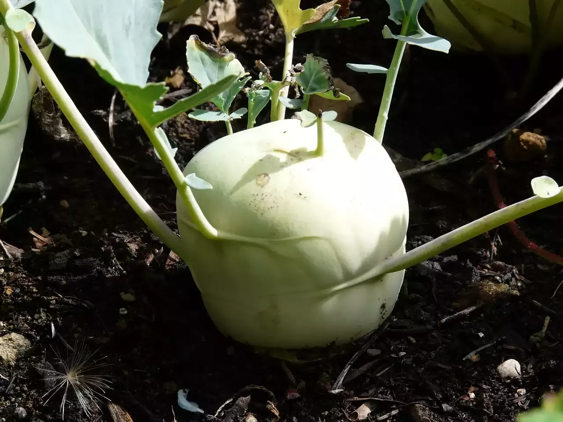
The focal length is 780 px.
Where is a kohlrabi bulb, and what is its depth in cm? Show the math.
Location: (297, 234)
Endpoints: (286, 347), (305, 128)
Span in pixels = sqrt((305 - 286)^2 + (347 - 128)^2) = 220 px
Actual span: about 9.0 cm
Distance = focal length * actual span / span in pixels = 780 * 9.0 / 220 = 31.9 cm
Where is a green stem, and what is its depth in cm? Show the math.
Location: (178, 180)
Endpoints: (130, 104), (212, 238)
Span in pixels = sqrt((212 - 130)^2 + (238 - 104)^2) = 157 px
Actual span: about 5.7 cm
Distance = focal length * actual span / span in pixels = 780 * 5.7 / 157 = 28.3 cm
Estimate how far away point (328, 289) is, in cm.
31.6
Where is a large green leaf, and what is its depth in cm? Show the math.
Location: (214, 69)
Endpoints: (189, 38), (235, 96)
Span in pixels = sqrt((235 - 189)^2 + (96 - 38)^2) = 74 px
Actual span: about 3.1 cm
Distance = focal length * actual span / span in pixels = 780 * 3.1 / 74 = 32.7 cm
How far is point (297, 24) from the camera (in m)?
0.344
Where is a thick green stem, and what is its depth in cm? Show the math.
Location: (389, 92)
Endpoints: (376, 140), (401, 41)
Span in pixels = sqrt((401 - 376)^2 + (140 - 41)^2) = 102 px
Actual span: about 4.5 cm
Distance = focal length * actual span / span in pixels = 780 * 4.5 / 102 = 34.4 cm
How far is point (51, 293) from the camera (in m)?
0.369
